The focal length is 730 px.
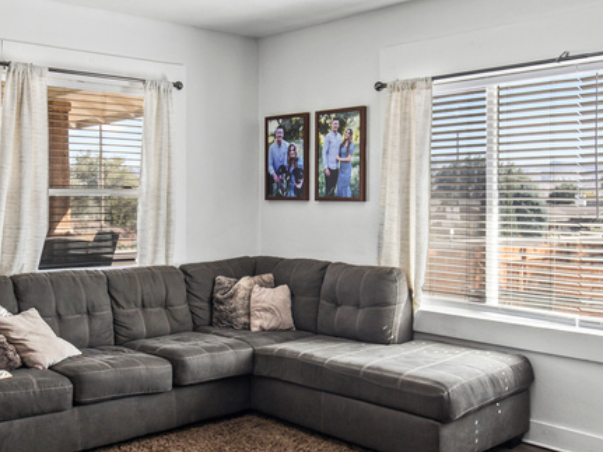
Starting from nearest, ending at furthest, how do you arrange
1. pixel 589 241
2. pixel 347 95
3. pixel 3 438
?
1. pixel 3 438
2. pixel 589 241
3. pixel 347 95

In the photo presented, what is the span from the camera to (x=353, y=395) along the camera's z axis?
3735 mm

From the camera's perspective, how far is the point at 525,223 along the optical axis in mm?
4126

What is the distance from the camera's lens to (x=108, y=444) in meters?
3.67

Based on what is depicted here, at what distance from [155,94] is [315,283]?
166cm

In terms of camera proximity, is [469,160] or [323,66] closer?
[469,160]

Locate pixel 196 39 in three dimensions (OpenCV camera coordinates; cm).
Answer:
(-76, -133, 522)

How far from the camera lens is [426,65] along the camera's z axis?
453cm

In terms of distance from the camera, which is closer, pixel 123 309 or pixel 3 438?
pixel 3 438

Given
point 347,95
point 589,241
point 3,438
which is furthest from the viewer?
point 347,95

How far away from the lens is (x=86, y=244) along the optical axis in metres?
4.61

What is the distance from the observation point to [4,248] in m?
4.13

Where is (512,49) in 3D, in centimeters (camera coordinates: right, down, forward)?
(113, -95, 412)

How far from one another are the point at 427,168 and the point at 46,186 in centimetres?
230

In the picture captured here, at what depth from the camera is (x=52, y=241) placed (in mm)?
4449

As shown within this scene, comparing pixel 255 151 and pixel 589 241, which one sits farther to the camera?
pixel 255 151

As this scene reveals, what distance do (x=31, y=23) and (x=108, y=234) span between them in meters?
1.39

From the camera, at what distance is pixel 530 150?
13.5ft

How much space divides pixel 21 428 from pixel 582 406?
9.11 feet

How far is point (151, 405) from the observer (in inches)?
150

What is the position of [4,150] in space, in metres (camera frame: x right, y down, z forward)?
(-1.71, -0.43, 4.09)

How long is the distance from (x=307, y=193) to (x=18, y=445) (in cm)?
270

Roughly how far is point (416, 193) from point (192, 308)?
1621 millimetres
